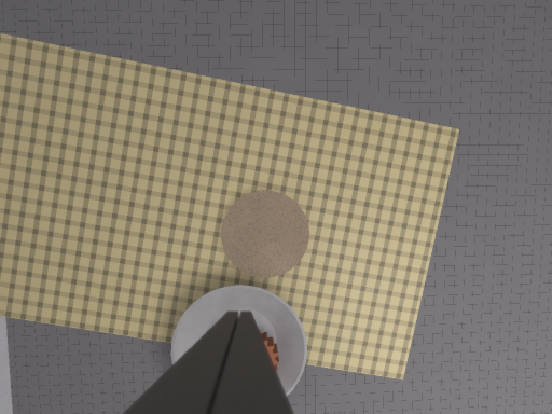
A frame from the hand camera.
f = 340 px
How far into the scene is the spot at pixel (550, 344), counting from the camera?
16.4 inches
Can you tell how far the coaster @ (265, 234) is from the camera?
15.1 inches
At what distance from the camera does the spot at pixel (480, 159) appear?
15.5 inches
